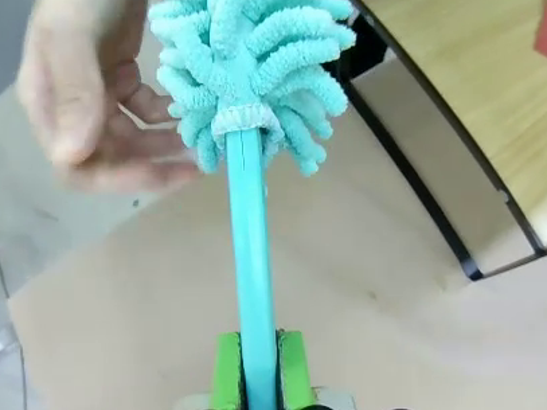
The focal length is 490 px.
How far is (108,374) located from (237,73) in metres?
0.37

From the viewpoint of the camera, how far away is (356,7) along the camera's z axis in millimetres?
285

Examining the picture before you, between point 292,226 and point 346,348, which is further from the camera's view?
point 292,226

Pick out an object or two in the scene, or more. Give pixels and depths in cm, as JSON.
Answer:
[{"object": "teal duster", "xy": [245, 12], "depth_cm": 12.6}]

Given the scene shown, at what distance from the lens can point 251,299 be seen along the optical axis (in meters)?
0.13

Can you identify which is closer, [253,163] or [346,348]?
[253,163]

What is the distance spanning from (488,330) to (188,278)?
261 mm

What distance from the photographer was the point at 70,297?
43.4 cm

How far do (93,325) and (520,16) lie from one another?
1.396 ft

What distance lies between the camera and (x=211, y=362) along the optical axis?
400 millimetres

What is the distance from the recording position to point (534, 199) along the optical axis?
0.23 metres

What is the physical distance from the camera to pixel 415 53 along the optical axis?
26.3 cm

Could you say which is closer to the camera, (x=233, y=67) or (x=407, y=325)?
(x=233, y=67)

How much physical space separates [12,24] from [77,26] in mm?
1982

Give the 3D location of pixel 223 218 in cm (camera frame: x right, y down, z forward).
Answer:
(-4.4, 1.2, 42.8)

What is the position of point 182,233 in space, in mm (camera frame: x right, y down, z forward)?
(-81, 25, 431)

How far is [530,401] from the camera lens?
35.0 cm

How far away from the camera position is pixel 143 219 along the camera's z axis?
440 millimetres
